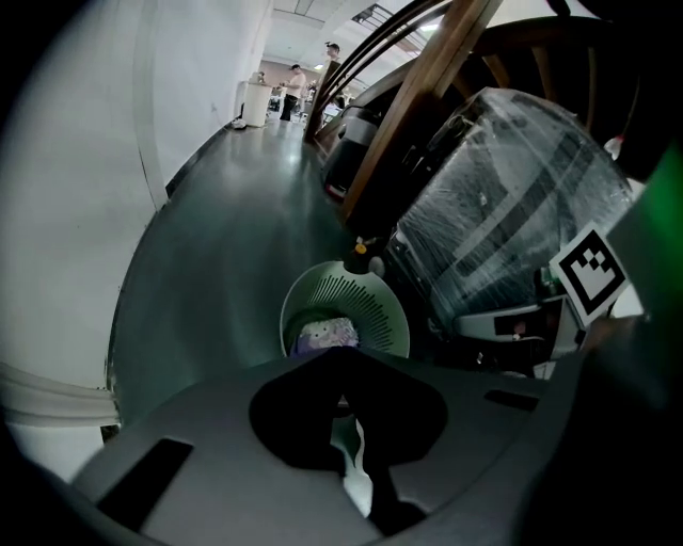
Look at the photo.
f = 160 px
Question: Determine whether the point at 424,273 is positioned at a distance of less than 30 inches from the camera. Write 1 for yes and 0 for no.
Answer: 1

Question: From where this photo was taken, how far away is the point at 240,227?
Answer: 30 inches

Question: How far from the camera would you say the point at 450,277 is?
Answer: 19 inches

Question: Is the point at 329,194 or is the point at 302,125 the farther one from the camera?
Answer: The point at 302,125

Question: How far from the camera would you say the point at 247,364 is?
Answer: 18 inches

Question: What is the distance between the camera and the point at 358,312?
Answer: 23 inches

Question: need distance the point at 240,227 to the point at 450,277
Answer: 38 inches

